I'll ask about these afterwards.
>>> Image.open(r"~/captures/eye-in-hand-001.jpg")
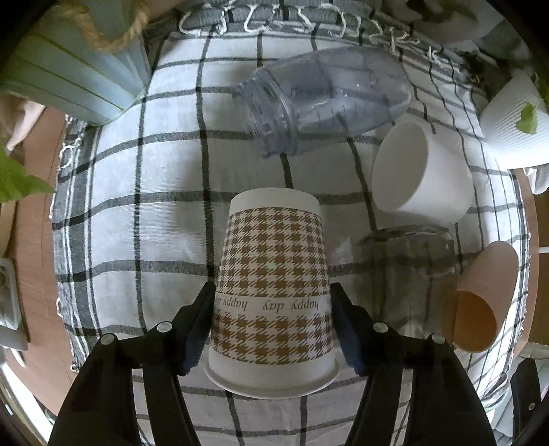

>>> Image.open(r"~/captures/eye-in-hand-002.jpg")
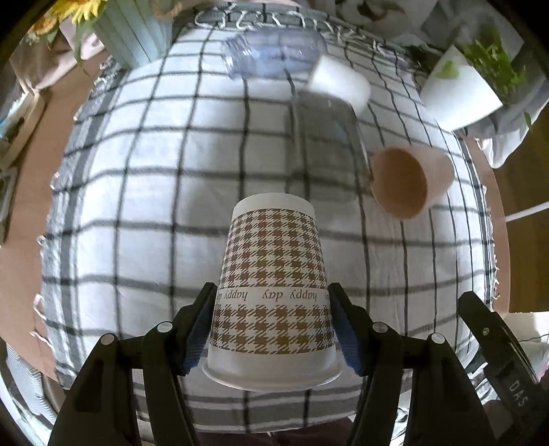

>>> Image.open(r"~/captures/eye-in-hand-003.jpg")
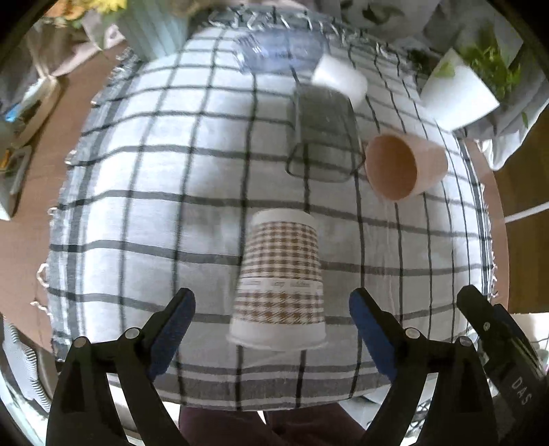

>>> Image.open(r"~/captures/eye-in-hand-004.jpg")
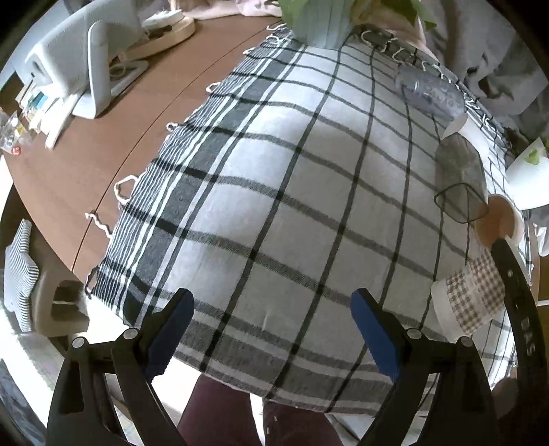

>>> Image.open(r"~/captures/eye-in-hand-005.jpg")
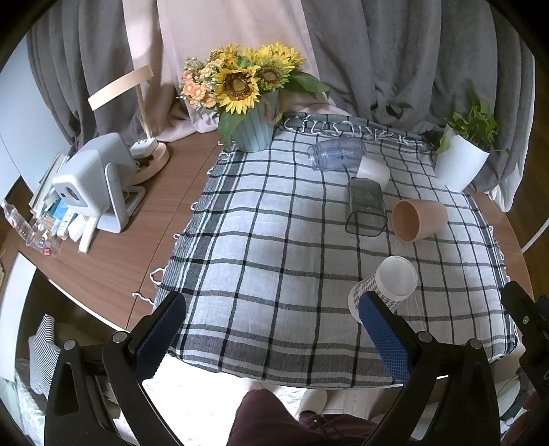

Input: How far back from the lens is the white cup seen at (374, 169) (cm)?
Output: The camera is 35.6 cm from the white cup seen at (374, 169).
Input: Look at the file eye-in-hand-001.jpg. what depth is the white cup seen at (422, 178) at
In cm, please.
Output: Estimated at 9.1 cm.
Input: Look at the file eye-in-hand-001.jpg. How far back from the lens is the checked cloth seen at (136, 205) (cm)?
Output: Looks like 14.2 cm.
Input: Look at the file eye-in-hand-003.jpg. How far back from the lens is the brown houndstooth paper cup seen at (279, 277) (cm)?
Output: 12.8 cm or so.
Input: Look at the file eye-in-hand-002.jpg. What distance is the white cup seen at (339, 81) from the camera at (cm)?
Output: Maybe 16.2 cm.
